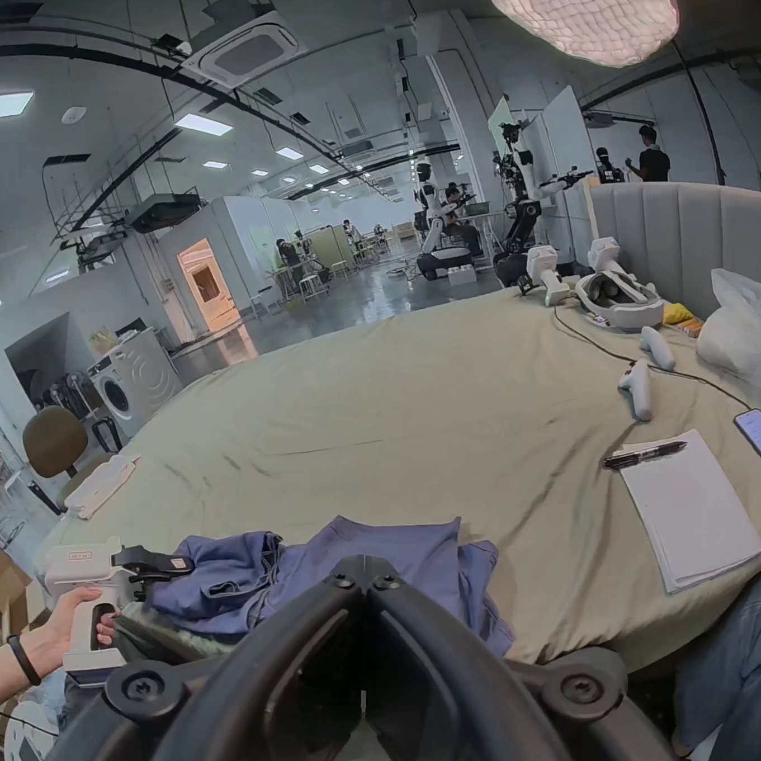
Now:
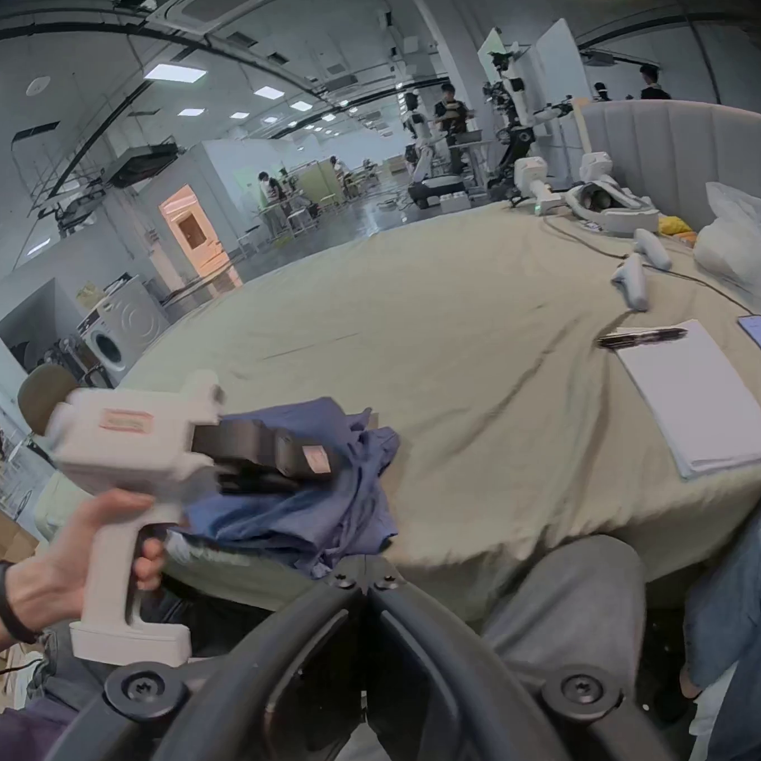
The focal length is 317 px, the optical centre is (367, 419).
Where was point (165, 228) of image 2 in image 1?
[181, 279]
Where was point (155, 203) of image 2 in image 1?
[174, 252]
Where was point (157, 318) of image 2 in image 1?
[167, 373]
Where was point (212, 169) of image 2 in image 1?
[231, 225]
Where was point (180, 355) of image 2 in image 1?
[184, 431]
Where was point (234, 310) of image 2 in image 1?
[238, 390]
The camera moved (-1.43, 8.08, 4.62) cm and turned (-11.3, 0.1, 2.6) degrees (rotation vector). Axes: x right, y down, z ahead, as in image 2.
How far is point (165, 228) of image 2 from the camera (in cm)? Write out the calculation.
Same point in image 1: (181, 279)
Lens distortion: too large to triangulate
Estimated depth ~ 544.9 cm
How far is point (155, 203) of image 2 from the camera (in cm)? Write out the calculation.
Same point in image 1: (174, 252)
Lens distortion: too large to triangulate
Estimated depth ~ 506.8 cm
